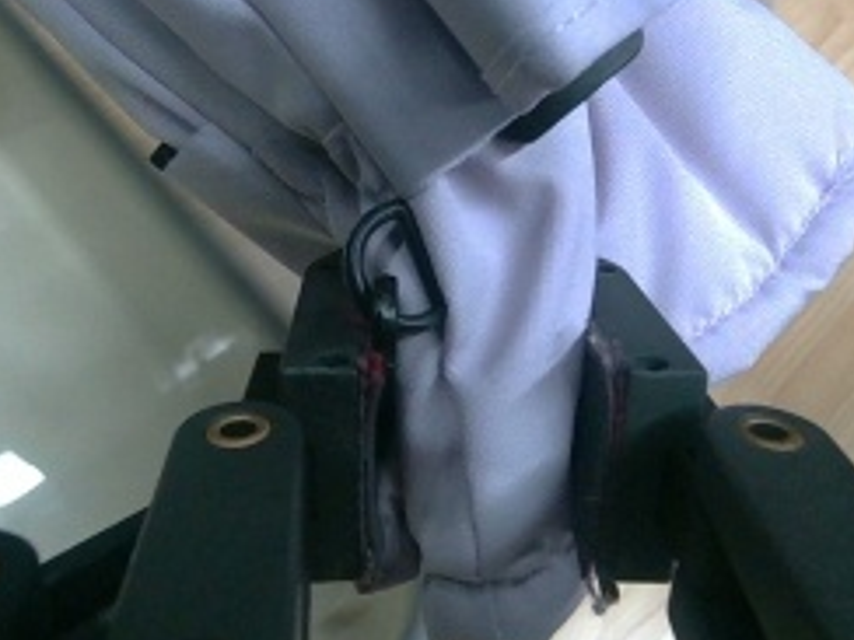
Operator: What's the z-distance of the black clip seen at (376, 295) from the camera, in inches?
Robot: Depth: 3 inches.
